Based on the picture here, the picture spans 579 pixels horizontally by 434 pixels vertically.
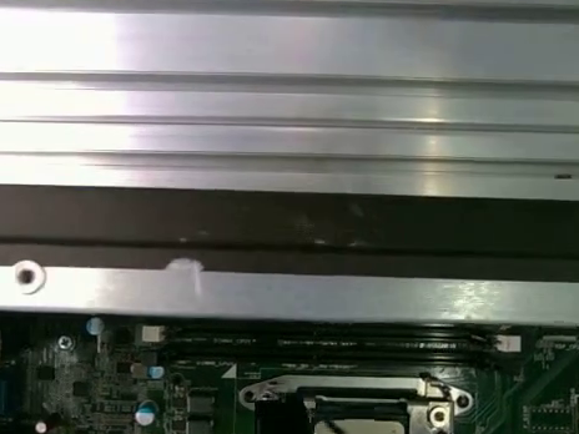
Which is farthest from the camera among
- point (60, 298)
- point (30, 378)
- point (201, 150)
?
point (201, 150)

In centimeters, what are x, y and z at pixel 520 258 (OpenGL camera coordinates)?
(3.3, -0.6, -7.4)

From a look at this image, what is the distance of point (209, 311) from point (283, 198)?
1.9 cm

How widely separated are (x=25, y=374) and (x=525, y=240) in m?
0.211

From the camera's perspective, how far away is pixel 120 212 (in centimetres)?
6.9

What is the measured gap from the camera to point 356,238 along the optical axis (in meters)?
0.071

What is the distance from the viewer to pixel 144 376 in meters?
0.210

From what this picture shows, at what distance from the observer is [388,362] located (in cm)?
21.9

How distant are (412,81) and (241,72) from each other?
0.086 metres

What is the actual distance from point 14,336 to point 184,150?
0.116m

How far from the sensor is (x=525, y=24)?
0.262 meters

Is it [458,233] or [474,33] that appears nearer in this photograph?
[458,233]

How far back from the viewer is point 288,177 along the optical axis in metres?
0.253

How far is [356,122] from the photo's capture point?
10.05 inches

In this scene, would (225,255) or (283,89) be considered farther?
(283,89)

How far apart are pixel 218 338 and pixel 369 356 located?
6.7cm

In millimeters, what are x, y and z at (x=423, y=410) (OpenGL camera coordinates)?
(57, -83, -215)

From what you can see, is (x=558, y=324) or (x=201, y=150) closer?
(x=558, y=324)

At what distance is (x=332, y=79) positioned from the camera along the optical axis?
25.4 centimetres

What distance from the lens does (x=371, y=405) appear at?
0.704 ft

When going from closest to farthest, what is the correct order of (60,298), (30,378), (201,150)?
(60,298) → (30,378) → (201,150)

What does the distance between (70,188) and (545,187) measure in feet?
0.826

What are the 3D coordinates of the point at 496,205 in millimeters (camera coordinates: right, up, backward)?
(30, 2, -74)
